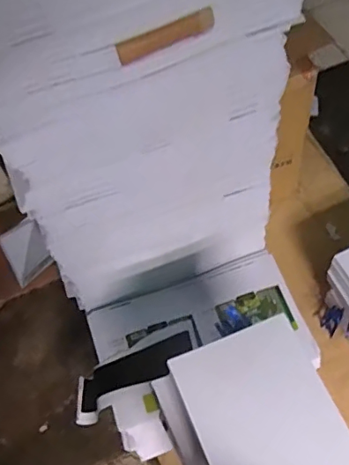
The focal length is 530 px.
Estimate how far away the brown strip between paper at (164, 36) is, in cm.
60.2
